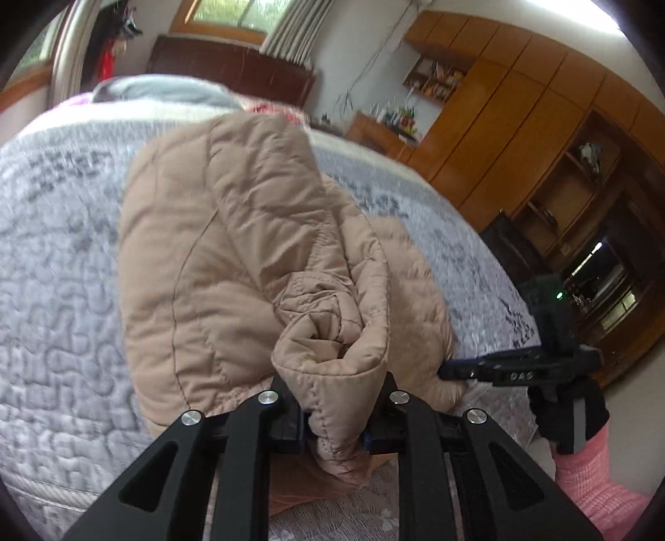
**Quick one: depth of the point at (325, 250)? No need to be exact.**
5 inches

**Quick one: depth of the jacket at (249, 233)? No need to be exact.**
5 inches

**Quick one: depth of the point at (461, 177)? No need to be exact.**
65 inches

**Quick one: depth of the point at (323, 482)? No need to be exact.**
3 inches

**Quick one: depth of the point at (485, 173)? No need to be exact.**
58 inches

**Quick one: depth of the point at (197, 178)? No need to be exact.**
5 inches

